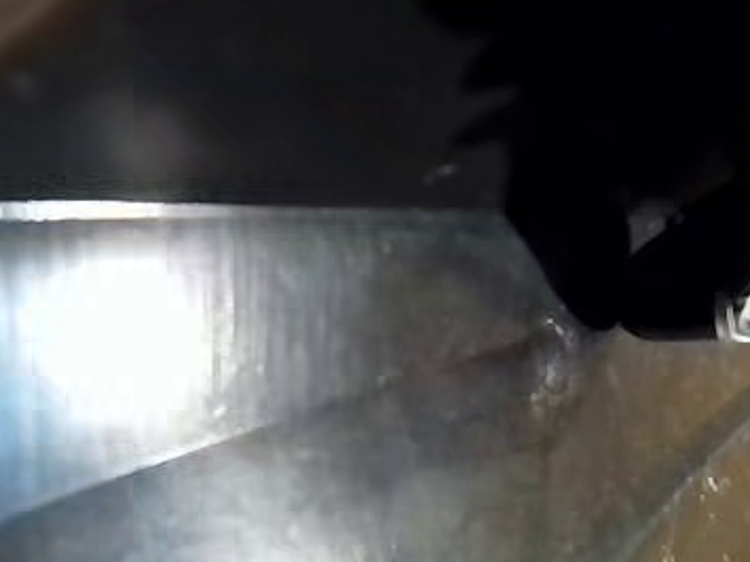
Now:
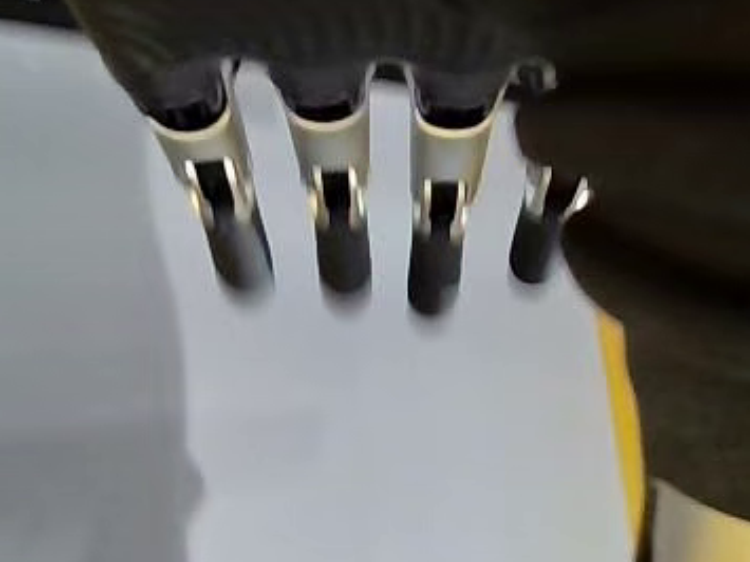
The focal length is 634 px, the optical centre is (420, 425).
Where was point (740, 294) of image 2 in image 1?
moved
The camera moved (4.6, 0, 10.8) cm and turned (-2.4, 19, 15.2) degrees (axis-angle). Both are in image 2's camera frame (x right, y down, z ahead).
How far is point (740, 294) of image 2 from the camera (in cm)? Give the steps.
Match in image 1: it moved, so can't triangulate
Depth by eye ≈ 6.2 cm
